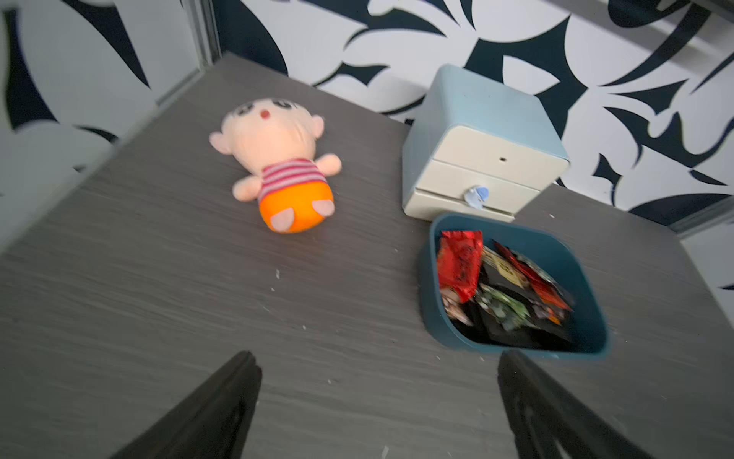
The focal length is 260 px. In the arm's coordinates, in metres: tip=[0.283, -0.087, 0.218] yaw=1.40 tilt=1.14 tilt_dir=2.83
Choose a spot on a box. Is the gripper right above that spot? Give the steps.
Box: pixel (429, 302)
Where the gripper would land: (311, 407)
Error right in the picture ≈ 0.121 m
Error up in the picture ≈ 0.095 m
Picture right, in the arm's axes = (cos(yaw), sin(yaw)) = (cos(1.40), sin(1.40)) = (0.170, 0.985)
Picture up, in the arm's axes = (-sin(yaw), cos(yaw)) = (-0.985, 0.170)
Move = error right * picture right + error up * picture up = 0.121 * (0.170, 0.985) + 0.095 * (-0.985, 0.170) = (-0.073, 0.135) m
Target = tip + move = (0.283, -0.087) + (-0.073, 0.135) = (0.210, 0.048) m
Length of the move = sqrt((-0.073)^2 + 0.135^2) = 0.153 m
Lined up (within 0.02 m)? 0.153 >= 0.02, so no
